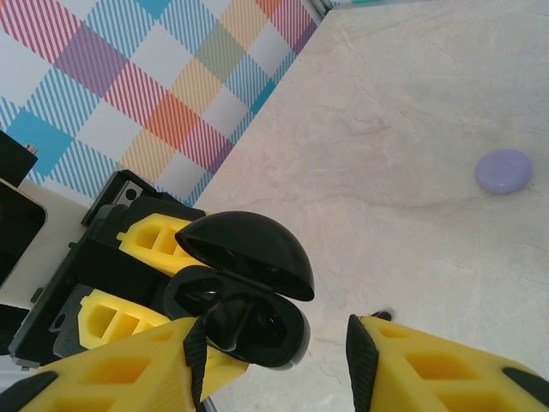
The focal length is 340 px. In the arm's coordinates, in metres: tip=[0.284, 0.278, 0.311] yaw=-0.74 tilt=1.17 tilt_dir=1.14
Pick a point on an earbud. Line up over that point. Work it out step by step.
Earbud: pixel (225, 319)
Where the gripper would land: (290, 339)
Gap right in the picture ≈ -0.015 m
Gap up in the picture ≈ 0.006 m
Picture right, in the arm's axes = (cos(yaw), sin(yaw)) = (cos(-0.74), sin(-0.74)) = (0.738, -0.674)
Picture up, in the arm's axes = (-sin(yaw), cos(yaw)) = (0.674, 0.738)
Move = gap right × picture right + gap up × picture up = -0.015 × (0.738, -0.674) + 0.006 × (0.674, 0.738) = (-0.007, 0.015) m
New position = tip + move = (0.284, 0.278) + (-0.007, 0.015) = (0.277, 0.293) m
Distance to move = √((-0.007)² + 0.015²) = 0.017 m
Lined up before moving (within 0.02 m)? 0.017 < 0.02, so yes
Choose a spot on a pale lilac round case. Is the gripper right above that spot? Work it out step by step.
Pale lilac round case: pixel (503, 170)
Where the gripper would land: (290, 339)
Gap right in the picture ≈ 0.096 m
Gap up in the picture ≈ 0.204 m
Picture right, in the arm's axes = (cos(yaw), sin(yaw)) = (cos(-0.74), sin(-0.74)) = (0.738, -0.674)
Picture up, in the arm's axes = (-sin(yaw), cos(yaw)) = (0.674, 0.738)
Move = gap right × picture right + gap up × picture up = 0.096 × (0.738, -0.674) + 0.204 × (0.674, 0.738) = (0.208, 0.086) m
New position = tip + move = (0.284, 0.278) + (0.208, 0.086) = (0.492, 0.364) m
Distance to move = √(0.208² + 0.086²) = 0.225 m
Lined up (within 0.02 m)? 0.225 ≥ 0.02, so no
